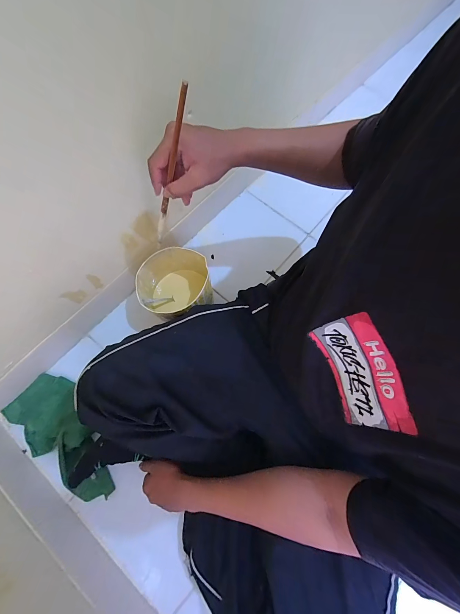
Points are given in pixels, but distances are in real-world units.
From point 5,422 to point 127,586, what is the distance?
0.423 meters

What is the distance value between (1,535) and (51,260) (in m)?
0.451

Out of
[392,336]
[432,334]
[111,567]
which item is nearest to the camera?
[432,334]

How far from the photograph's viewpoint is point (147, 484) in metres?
0.479

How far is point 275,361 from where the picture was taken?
1.412ft

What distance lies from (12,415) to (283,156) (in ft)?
2.519

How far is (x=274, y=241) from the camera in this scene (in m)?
0.721

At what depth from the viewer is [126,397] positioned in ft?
1.335

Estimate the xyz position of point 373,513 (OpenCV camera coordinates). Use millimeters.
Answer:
(156, 224, 282)

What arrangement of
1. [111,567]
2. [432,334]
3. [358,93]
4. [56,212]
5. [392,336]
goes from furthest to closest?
[358,93] → [111,567] → [56,212] → [392,336] → [432,334]

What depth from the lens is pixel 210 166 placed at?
350 millimetres

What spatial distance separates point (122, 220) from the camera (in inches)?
19.85

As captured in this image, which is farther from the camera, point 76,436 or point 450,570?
point 76,436

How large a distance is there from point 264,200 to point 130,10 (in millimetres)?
457

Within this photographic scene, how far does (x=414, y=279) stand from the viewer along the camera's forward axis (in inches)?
8.52

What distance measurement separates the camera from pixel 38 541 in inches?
17.25

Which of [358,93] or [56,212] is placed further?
[358,93]

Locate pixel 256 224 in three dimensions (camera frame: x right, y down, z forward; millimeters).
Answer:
(77, -236, 738)

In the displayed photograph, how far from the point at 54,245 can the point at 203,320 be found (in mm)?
292

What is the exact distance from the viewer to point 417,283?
0.707ft

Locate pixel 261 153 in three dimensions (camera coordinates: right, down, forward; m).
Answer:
(0.044, -0.217, 0.367)

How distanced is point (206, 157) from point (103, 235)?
0.879ft

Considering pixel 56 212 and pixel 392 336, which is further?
pixel 56 212
